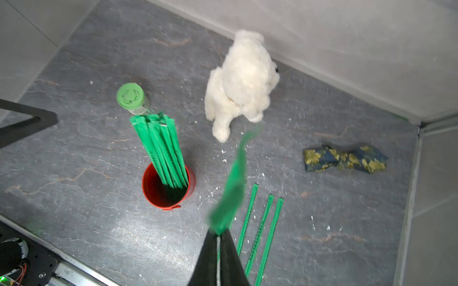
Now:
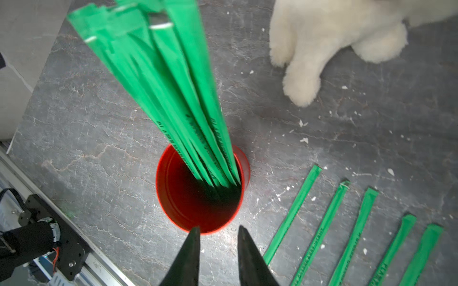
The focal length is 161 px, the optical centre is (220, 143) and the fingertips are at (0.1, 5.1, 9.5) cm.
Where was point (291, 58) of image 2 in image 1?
[215, 118]
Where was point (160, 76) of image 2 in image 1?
[159, 137]
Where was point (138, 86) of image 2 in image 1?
[148, 139]
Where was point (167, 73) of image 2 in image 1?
[162, 136]
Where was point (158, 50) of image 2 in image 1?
[161, 131]
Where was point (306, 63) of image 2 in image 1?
[220, 123]
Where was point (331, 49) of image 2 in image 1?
[229, 119]
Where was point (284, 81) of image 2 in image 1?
[212, 129]
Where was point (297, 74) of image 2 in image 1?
[217, 127]
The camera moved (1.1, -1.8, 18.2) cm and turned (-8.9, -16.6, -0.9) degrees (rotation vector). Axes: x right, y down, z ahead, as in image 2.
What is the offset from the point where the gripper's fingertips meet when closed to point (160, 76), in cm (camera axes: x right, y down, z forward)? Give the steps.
Same point in image 1: (159, 137)
Lens distortion: small
With the camera's turn undone = (159, 137) rotated by (8.9, 16.6, 0.9) degrees = (208, 112)
Shift in x = 208 − 160 = 48 px
Pixels from centre = 208 − 220 = -12 px
Depth = (focal length × move right − pixels from centre × move ahead) ÷ shift = (161 × 1.1 − (-12) × 18.2) ÷ 48 = (177.1 − (-218.4)) ÷ 48 = 395.5 ÷ 48 = 8.2 cm
Right of the camera ≈ -3.1 cm
Down from the camera ≈ -3.2 cm
Offset = (right, down, depth) − fingertips = (-3.1, -3.2, 8.2) − (0.1, 5.1, 9.5) = (-3.2, -8.3, -1.3) cm
Between the fingers? no
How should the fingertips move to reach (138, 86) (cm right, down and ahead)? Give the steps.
Same point in image 1: (148, 139)
Lens distortion: small
With the camera's turn undone = (148, 139) rotated by (8.9, 16.6, 0.9) degrees = (198, 114)
Shift in x = 198 − 138 = 60 px
Pixels from centre = 198 − 220 = -22 px
Depth = (focal length × move right − pixels from centre × move ahead) ÷ shift = (161 × 1.1 − (-22) × 18.2) ÷ 60 = (177.1 − (-400.4)) ÷ 60 = 577.5 ÷ 60 = 9.6 cm
Right of the camera ≈ -4.9 cm
Down from the camera ≈ -3.2 cm
Offset = (right, down, depth) − fingertips = (-4.9, -3.2, 9.6) − (0.1, 5.1, 9.5) = (-5.0, -8.3, 0.1) cm
Between the fingers? no
